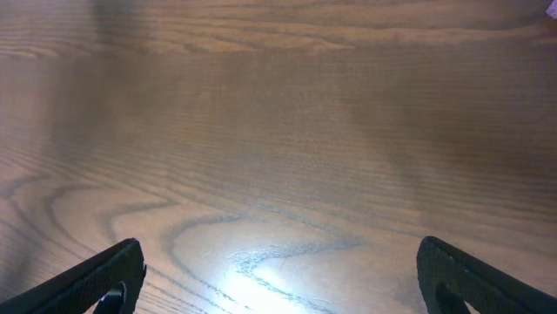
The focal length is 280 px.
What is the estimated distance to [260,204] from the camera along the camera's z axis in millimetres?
273

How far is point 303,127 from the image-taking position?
0.902 ft

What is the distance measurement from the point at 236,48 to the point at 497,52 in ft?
0.816

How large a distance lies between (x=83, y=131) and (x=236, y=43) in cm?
24.2

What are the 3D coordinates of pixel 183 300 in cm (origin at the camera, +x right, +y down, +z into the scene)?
(-9.2, 14.3, 27.9)

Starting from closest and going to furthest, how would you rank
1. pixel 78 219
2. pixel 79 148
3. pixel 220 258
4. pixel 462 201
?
1. pixel 462 201
2. pixel 220 258
3. pixel 78 219
4. pixel 79 148

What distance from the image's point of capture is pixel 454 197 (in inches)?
8.65

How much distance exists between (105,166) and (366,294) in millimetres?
328

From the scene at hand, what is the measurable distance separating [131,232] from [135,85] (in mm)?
184

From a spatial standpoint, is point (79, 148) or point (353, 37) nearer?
point (353, 37)

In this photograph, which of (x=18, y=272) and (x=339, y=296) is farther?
(x=18, y=272)

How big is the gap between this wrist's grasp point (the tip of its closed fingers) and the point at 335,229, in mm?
161

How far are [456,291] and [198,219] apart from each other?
0.836ft

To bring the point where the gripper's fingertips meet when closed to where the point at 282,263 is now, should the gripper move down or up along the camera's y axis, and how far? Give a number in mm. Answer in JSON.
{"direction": "down", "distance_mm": 62}

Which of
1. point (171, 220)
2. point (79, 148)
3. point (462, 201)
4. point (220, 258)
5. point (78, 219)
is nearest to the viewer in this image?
point (462, 201)

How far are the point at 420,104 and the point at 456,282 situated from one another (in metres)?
0.203

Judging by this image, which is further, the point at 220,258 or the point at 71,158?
the point at 71,158

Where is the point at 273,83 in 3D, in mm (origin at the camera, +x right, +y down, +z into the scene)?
(-2, -76, 296)

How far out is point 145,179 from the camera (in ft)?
1.070

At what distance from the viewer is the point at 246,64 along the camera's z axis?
312mm

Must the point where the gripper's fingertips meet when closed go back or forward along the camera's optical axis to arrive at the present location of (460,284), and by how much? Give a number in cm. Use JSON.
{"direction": "back", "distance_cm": 2.5}

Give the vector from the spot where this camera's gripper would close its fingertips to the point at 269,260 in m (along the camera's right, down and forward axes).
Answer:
(-0.006, 0.060, 0.163)

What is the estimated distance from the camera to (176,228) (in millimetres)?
298

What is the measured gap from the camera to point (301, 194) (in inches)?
10.28

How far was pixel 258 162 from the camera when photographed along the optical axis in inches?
11.12

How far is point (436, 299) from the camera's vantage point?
0.265 ft

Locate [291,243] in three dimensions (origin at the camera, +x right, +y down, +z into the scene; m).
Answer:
(0.014, 0.079, 0.254)
